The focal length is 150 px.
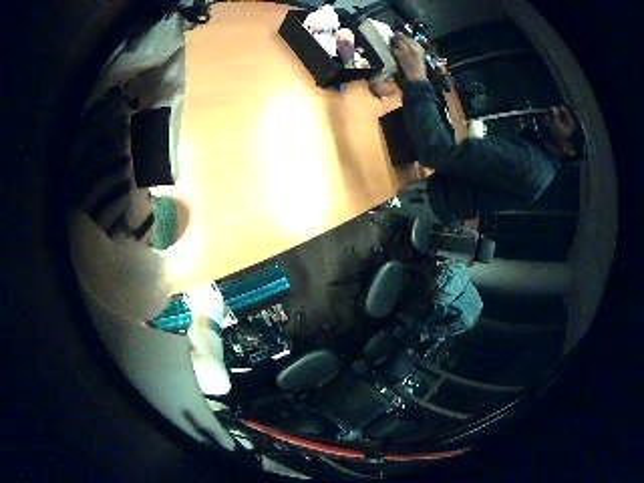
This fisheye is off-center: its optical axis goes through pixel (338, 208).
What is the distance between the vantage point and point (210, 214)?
322mm

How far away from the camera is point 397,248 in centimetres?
199.2

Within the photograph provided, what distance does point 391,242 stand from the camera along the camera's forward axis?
77.18 inches

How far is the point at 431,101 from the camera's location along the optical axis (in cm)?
36.9

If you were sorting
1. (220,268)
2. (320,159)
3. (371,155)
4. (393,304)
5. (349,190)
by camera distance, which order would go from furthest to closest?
(393,304)
(371,155)
(349,190)
(320,159)
(220,268)

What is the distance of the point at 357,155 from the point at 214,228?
57.4cm

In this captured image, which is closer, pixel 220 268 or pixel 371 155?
pixel 220 268

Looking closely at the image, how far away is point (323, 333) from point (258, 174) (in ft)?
5.905

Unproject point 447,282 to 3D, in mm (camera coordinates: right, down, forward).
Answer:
(807, 585, 912)

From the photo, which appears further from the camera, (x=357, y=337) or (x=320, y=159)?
(x=357, y=337)

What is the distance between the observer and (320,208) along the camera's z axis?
0.523m

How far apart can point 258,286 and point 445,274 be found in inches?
48.50

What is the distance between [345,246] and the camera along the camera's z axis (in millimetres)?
1528

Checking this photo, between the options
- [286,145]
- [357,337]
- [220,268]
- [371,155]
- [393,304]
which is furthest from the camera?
[357,337]

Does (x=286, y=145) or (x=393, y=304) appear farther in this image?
(x=393, y=304)

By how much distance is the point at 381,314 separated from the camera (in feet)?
3.530

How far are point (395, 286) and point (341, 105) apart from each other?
1.393 meters

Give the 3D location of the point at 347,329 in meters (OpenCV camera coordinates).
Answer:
(0.070, 1.542, 1.549)

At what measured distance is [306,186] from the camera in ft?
1.615

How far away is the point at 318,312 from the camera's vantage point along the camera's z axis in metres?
1.345

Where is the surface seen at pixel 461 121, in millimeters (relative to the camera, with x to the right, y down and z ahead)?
(1907, -1330, 1764)

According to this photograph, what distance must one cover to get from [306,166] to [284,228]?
0.217m

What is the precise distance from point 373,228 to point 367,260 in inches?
15.38
